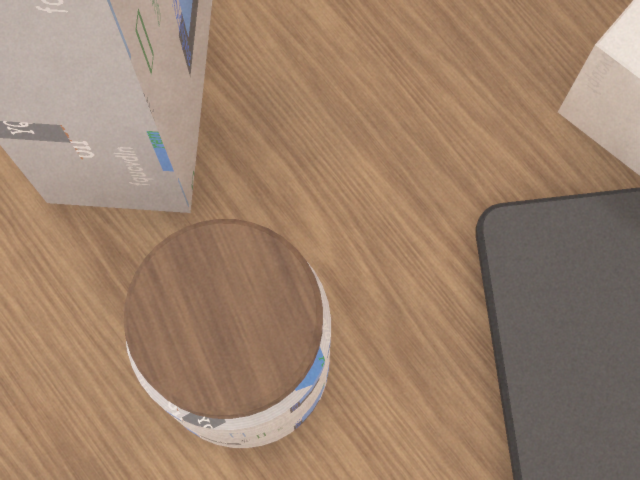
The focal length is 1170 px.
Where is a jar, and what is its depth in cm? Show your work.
Pixel: (229, 332)
Edge pixels: (125, 333), (330, 333)
Span in the image = 330 − 125 = 205 px
Physical span ≈ 6.1 cm
Depth = focal length × physical span / span in the image = 1170 × 6.1 / 205 = 34.8 cm
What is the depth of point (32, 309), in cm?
42.8
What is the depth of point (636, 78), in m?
0.39
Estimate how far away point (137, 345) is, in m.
0.33
